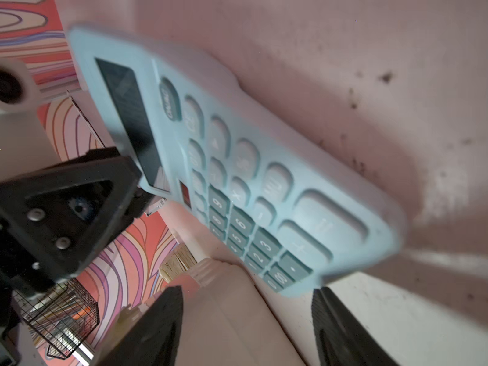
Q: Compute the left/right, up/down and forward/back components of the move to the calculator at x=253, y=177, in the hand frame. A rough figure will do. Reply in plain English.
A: About 0 cm right, 5 cm up and 1 cm forward.
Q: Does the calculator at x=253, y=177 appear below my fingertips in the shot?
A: No.
